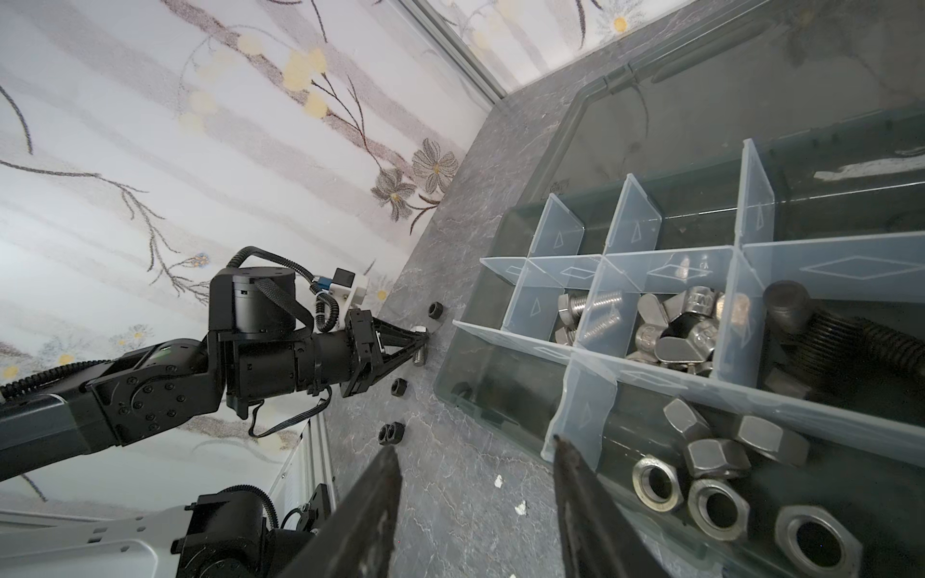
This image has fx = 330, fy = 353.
**Question:** What lateral and vertical jog brings the TCP onto the line toward the pale dividers at (646,220) (centimeters)?
**Answer:** right by 12.9; up by 1.4

**Question:** tcp to the pale dividers at (646,220) along the approach axis, how far
I need it in centimeters. Number only.
**Answer:** 17.1

**Question:** Compute the depth of the wing nuts at (682,350) in camera coordinates. I need it in centimeters. Number only.
**Answer:** 18.6

**Question:** Is the wing nuts at (682,350) right of the gripper or left of it?
**Answer:** right

